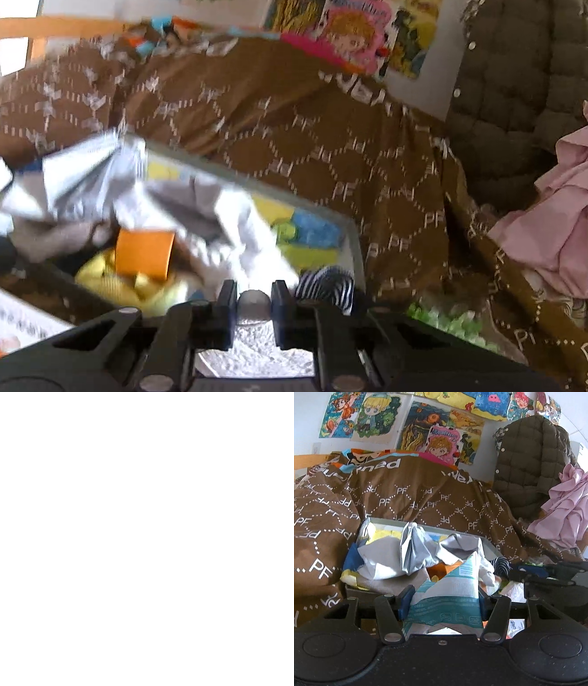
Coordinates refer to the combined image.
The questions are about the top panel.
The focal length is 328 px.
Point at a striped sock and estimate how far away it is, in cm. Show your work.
Location: (326, 285)
Edges: (299, 277), (354, 295)
Span in the image = √((354 − 299)² + (295 − 277)²) = 58 px
True span ≈ 5.2 cm
Distance = focal length × true span / span in the image = 328 × 5.2 / 58 = 29.4 cm
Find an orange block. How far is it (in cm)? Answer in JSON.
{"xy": [144, 251], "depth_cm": 22.5}
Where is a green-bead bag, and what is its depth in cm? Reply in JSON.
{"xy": [447, 322], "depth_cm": 25.0}
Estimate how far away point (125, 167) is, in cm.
26.5
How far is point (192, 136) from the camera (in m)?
0.486
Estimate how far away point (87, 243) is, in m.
0.232
